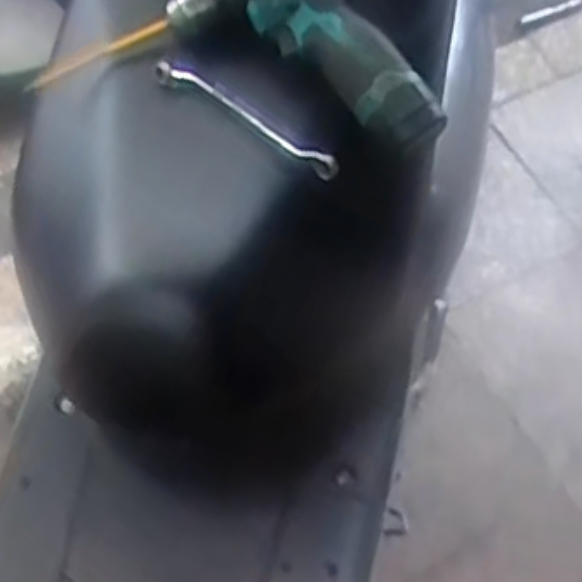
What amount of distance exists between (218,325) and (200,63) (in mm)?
201

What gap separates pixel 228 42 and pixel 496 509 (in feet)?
2.68

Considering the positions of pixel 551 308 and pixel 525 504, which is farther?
pixel 551 308

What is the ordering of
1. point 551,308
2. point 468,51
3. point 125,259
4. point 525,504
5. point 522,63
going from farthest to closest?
1. point 522,63
2. point 551,308
3. point 525,504
4. point 468,51
5. point 125,259

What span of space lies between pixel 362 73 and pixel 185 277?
0.19 metres

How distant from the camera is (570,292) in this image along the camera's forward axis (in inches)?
61.25

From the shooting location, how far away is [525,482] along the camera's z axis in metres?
1.37

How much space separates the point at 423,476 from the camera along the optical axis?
135.0cm

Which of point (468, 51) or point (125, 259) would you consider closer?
point (125, 259)

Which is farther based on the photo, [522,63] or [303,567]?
[522,63]

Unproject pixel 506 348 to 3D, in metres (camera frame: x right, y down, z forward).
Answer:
(0.310, 0.082, 1.464)

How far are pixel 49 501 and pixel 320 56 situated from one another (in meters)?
0.53

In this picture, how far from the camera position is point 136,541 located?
3.291ft

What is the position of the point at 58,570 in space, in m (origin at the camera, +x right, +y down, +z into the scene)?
(-0.228, 0.274, 1.000)

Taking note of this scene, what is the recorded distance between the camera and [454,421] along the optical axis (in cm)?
139.2

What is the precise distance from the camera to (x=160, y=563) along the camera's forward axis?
39.49 inches

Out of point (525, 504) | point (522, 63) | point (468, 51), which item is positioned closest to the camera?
point (468, 51)

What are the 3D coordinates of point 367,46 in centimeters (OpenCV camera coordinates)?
(5.4, -17.3, 71.3)

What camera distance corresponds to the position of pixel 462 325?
1.47m

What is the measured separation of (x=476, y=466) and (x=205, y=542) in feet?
1.61

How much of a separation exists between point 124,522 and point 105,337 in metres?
0.35

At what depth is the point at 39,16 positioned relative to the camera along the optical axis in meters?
1.60

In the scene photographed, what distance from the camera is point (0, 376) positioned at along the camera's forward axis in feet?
4.47
